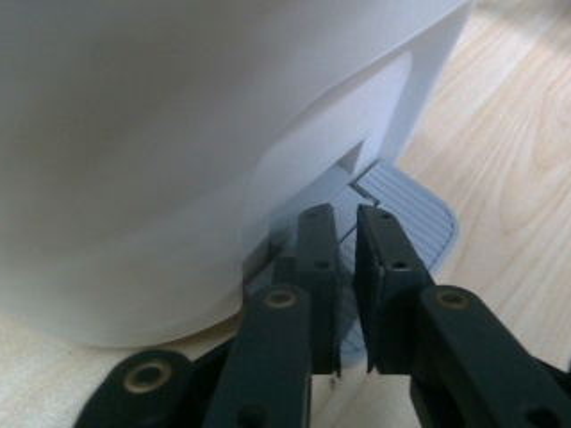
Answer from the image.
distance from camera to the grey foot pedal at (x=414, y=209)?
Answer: Estimated at 0.114 metres.
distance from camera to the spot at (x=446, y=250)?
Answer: Estimated at 0.106 metres.
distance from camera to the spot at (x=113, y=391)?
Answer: Estimated at 0.054 metres.
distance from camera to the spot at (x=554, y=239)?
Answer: Estimated at 0.140 metres.
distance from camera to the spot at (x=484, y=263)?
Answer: Estimated at 0.132 metres.
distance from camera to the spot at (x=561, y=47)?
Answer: Estimated at 0.221 metres.
